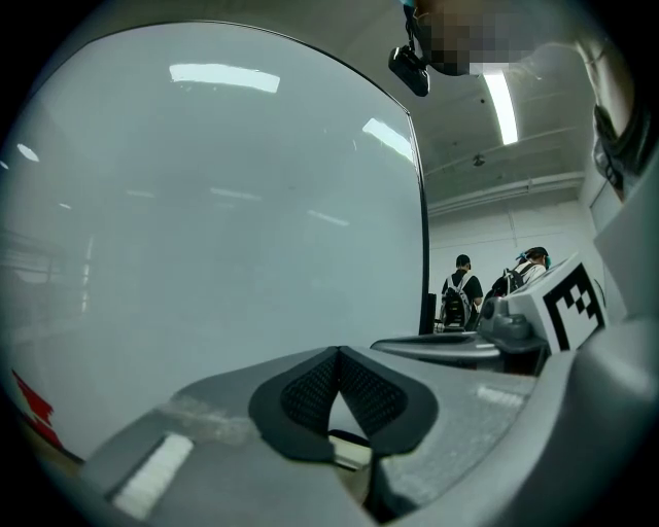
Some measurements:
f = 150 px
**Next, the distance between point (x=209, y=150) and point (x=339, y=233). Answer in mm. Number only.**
173

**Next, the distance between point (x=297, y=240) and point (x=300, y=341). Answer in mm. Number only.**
106

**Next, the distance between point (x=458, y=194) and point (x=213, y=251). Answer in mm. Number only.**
3727

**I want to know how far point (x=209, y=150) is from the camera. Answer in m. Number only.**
0.113

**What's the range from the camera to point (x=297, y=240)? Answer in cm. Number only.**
15.9

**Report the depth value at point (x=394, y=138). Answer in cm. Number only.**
27.6

